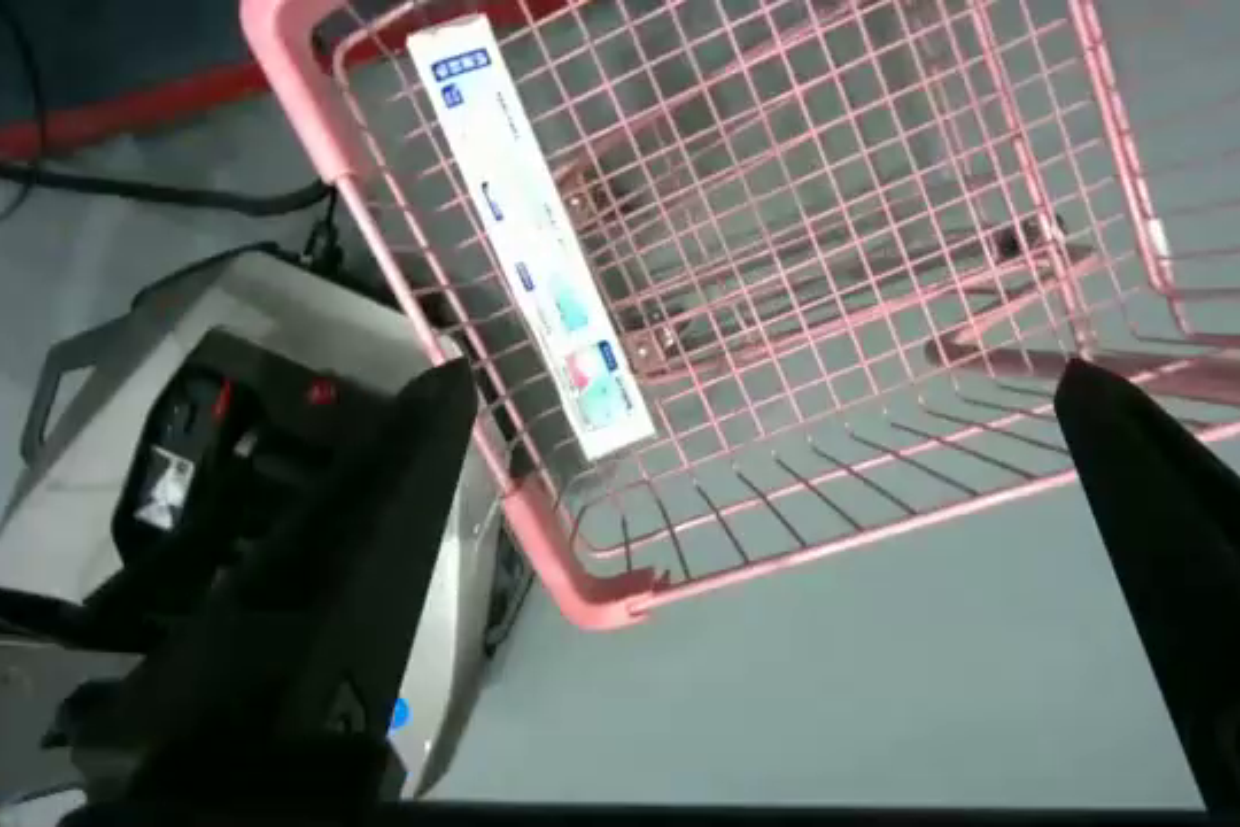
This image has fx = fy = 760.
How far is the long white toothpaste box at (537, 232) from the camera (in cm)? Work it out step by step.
Actual span ≈ 4.0 cm
Edges: (495, 250), (567, 221)
Span in the image = √((567 − 495)² + (250 − 221)²) = 78 px
Distance from the camera = focal length × actual span ÷ span in the image = 760 × 4.0 ÷ 78 = 39.0 cm
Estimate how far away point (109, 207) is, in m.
1.031
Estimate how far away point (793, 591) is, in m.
1.164
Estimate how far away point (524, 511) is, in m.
0.354
